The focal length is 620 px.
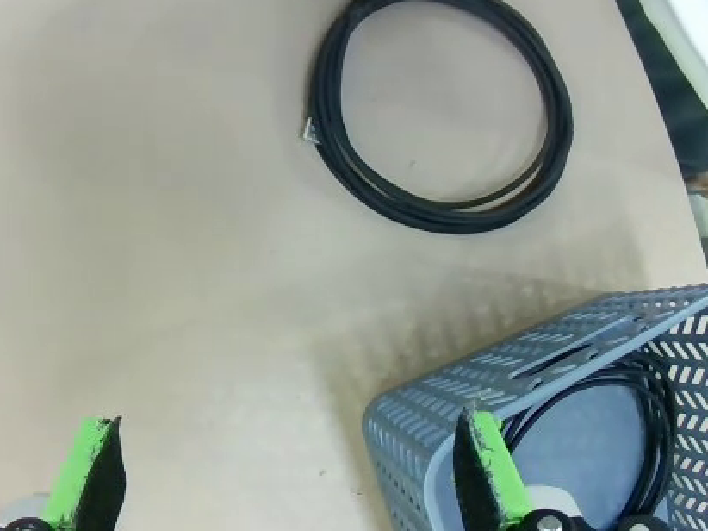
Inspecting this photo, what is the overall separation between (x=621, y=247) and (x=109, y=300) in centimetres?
32.8

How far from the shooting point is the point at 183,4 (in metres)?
0.327

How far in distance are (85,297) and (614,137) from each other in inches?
13.97

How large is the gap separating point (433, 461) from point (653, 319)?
12.9cm

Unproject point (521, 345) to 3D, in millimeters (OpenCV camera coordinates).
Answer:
(96, 45, 344)

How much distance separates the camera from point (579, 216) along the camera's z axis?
1.290 feet

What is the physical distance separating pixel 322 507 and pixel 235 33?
28.0 centimetres

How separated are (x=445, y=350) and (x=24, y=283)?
0.243m

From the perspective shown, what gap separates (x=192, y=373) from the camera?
327mm

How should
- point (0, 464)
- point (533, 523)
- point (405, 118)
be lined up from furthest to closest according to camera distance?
point (405, 118) → point (0, 464) → point (533, 523)

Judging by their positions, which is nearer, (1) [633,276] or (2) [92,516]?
(2) [92,516]

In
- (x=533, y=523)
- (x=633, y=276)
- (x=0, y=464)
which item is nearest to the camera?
(x=533, y=523)

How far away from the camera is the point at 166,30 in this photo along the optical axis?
32.5cm

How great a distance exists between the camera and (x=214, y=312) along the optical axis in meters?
0.331

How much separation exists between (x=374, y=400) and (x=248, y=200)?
13.3cm

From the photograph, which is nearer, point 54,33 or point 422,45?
point 54,33

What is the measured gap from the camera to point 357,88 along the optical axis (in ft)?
1.161

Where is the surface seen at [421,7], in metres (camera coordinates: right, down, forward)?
(0.044, -0.161, 0.366)

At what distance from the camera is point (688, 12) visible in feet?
1.232

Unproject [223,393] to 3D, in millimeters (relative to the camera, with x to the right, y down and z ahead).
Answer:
(-71, 71, 331)

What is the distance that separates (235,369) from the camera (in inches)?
13.13

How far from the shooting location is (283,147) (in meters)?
0.342

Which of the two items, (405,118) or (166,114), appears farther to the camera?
(405,118)
